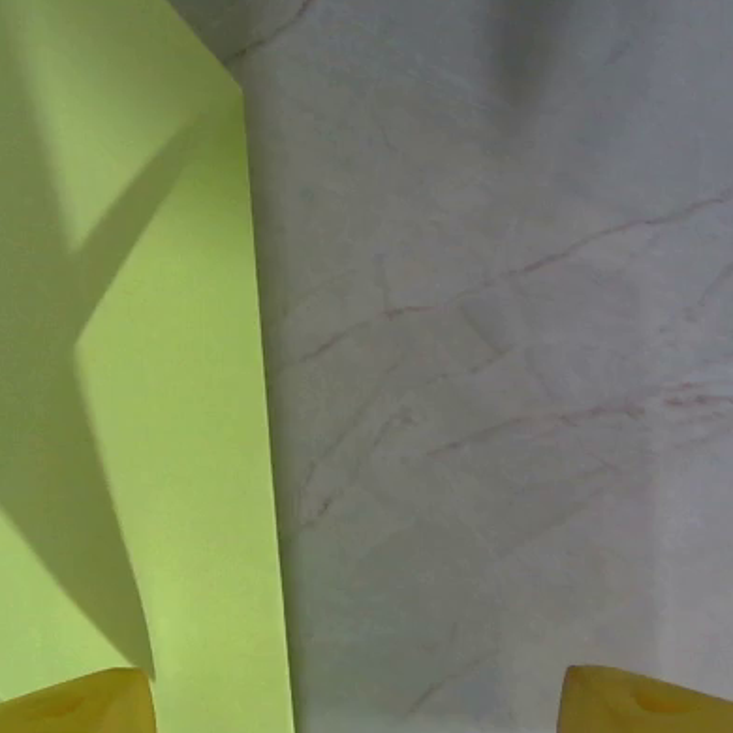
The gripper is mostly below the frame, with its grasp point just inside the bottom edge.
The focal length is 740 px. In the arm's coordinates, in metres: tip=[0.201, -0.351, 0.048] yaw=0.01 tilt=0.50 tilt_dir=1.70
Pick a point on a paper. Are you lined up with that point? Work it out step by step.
Paper: pixel (181, 542)
Going straight down, the gripper lands at: (365, 649)
Gap right in the picture ≈ -0.031 m
Gap up in the picture ≈ 0.018 m
Picture right, in the arm's axes = (cos(yaw), sin(yaw)) = (cos(0.01), sin(0.01)) = (1.000, 0.010)
Picture up, in the arm's axes = (-sin(yaw), cos(yaw)) = (-0.010, 1.000)
Move = gap right × picture right + gap up × picture up = -0.031 × (1.000, 0.010) + 0.018 × (-0.010, 1.000) = (-0.031, 0.018) m
Target = tip + move = (0.201, -0.351) + (-0.031, 0.018) = (0.170, -0.333) m
Distance to move = √((-0.031)² + 0.018²) = 0.036 m
Lined up (within 0.02 m)? 0.036 ≥ 0.02, so no
